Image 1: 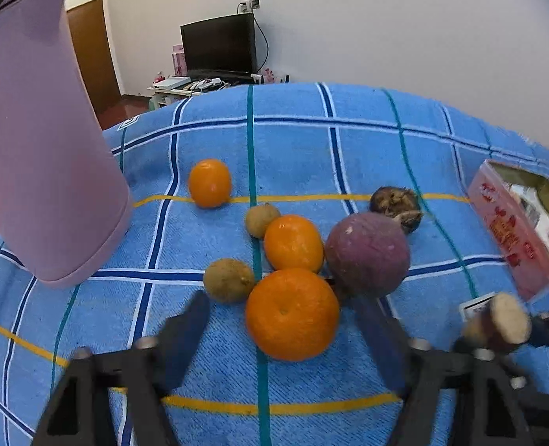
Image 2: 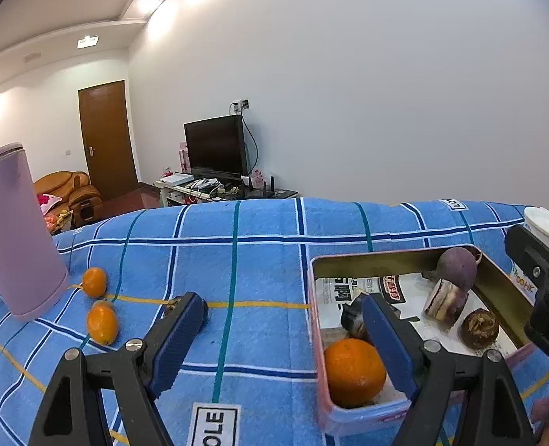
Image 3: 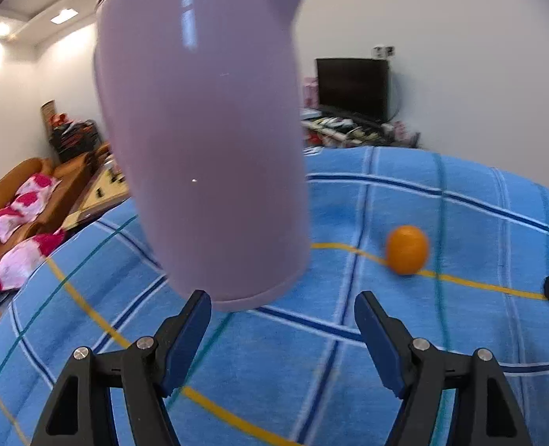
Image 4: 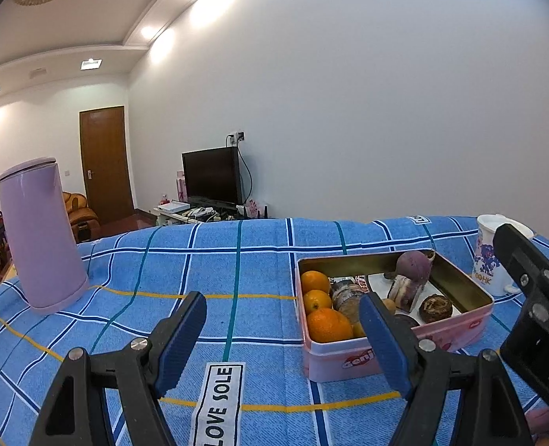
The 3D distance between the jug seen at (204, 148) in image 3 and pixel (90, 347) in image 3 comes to 17.5 centimetres.
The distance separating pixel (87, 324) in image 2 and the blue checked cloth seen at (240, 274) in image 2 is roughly 17.9 centimetres.
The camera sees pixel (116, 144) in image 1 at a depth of 23.3 centimetres.
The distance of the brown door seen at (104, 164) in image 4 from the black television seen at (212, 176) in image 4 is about 304.2 centimetres.
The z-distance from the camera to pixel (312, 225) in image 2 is 28.1 centimetres.
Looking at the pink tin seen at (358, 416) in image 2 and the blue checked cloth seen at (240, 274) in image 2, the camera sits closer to the pink tin.
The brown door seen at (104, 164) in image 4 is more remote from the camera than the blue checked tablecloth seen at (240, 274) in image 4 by 314.2 centimetres.
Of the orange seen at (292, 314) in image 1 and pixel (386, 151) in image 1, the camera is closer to the orange seen at (292, 314) in image 1.
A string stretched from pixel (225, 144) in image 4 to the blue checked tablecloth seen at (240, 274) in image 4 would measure 183.1 centimetres.
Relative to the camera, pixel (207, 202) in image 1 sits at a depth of 18.5 centimetres.
